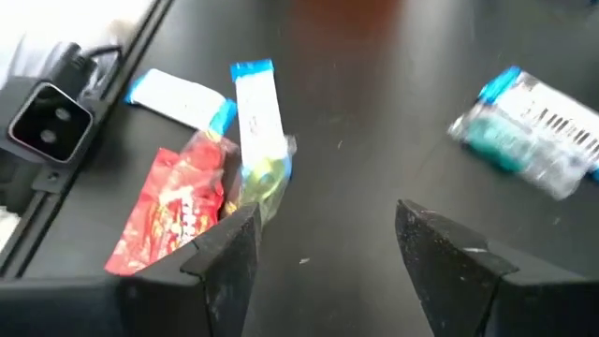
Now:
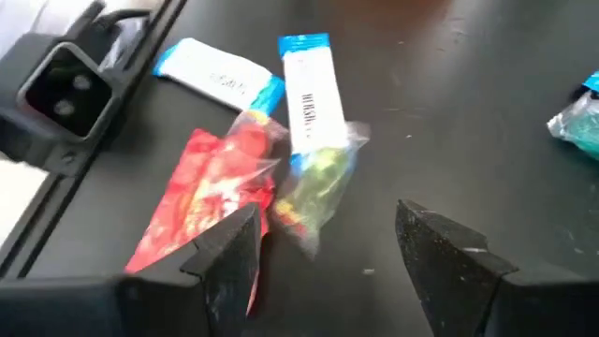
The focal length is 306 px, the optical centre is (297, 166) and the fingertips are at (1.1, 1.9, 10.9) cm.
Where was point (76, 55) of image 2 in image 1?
[57, 92]
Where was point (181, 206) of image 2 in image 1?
[150, 212]
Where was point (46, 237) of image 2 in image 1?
[37, 245]
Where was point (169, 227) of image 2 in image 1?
[141, 231]
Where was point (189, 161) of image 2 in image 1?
[156, 174]
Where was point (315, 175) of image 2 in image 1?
[257, 181]
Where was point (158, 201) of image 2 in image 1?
[131, 209]
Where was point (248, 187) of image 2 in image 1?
[201, 194]
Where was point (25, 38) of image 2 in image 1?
[12, 82]
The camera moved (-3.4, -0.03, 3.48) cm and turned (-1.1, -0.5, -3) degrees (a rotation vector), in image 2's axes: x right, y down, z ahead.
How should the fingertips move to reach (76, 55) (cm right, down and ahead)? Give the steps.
Same point in image 1: (57, 92)
Lens distortion: small
With the camera's turn undone = (57, 92) rotated by (1.1, 0.5, 3) degrees = (64, 74)
Shift in y = 74 - 55 = 19 px
Pixels from centre = 74 - 166 = -92 px
Depth = (focal length · move down - pixels from centre · move ahead) / shift = (306 · (-0.03) - (-92) · 3.48) / 19 = (-9.18 - (-320.16)) / 19 = 310.98 / 19 = 16.4 cm
Right of the camera ≈ -12.0 cm
Down from the camera ≈ -6.0 cm
Offset = (right, down, depth) - fingertips = (-12.0, -6.0, 16.4) - (1.1, 1.9, 10.9) = (-13.1, -7.9, 5.5) cm
Is that point where the fingertips would close? no
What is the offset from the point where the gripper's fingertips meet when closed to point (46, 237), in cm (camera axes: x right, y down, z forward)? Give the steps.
Same point in image 1: (37, 245)
Lens distortion: small
With the camera's turn undone = (37, 245) rotated by (1.1, 0.5, 3) degrees = (39, 225)
Shift in y = 225 - 237 = -12 px
Pixels from centre = 225 - 166 = 59 px
Depth = (focal length · move down - pixels from centre · move ahead) / shift = (306 · (-0.03) - 59 · 3.48) / (-12) = (-9.18 - 205.32) / (-12) = -214.5 / (-12) = 17.9 cm
Right of the camera ≈ -14.9 cm
Down from the camera ≈ 4.2 cm
Offset = (right, down, depth) - fingertips = (-14.9, 4.2, 17.9) - (1.1, 1.9, 10.9) = (-16.0, 2.3, 7.0) cm
Is that point where the fingertips would close? no
